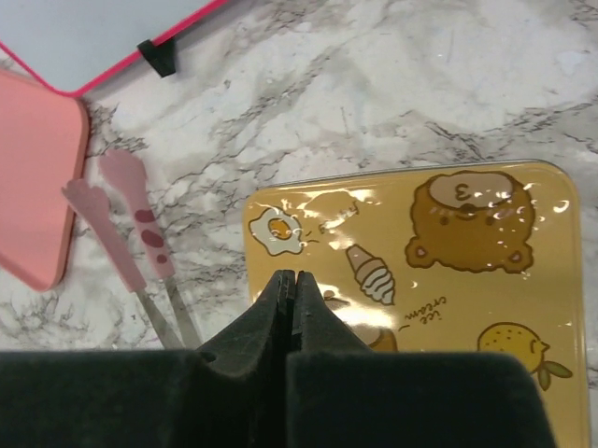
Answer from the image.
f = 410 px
In this picture, how far from the camera is the point at (x=581, y=117)? Answer in a sentence.
The point at (x=581, y=117) appears at a camera distance of 22.7 cm.

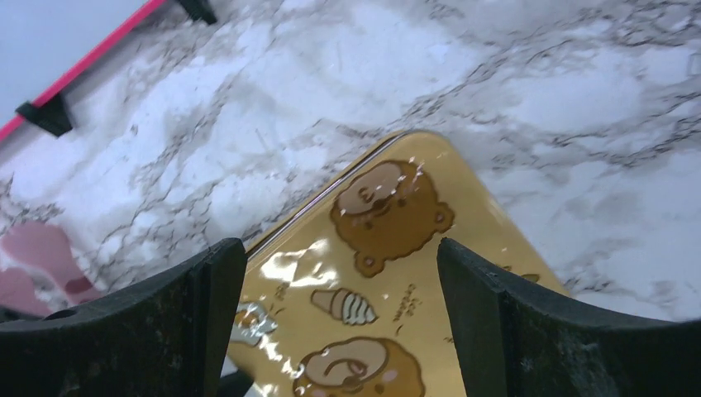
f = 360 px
In this picture, how far from the camera is the point at (x=150, y=332)? Answer in a sentence.
The point at (x=150, y=332) appears at a camera distance of 8.1 cm.

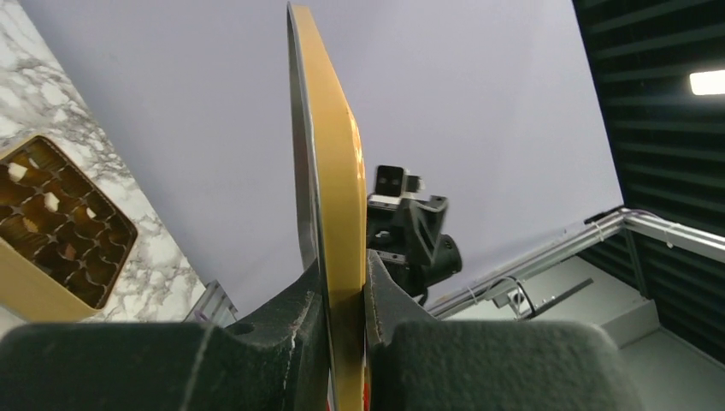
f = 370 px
In this picture, how far from the camera is the point at (x=633, y=329)? Answer in a sentence.
The point at (x=633, y=329) appears at a camera distance of 298.8 cm.

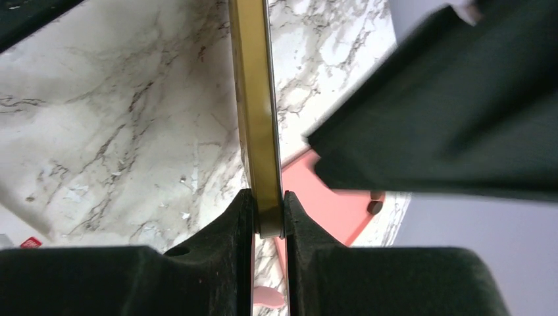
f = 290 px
In this picture, how far from the camera is the point at (x=166, y=28)? Answer in a sentence.
The point at (x=166, y=28) appears at a camera distance of 23.2 cm.

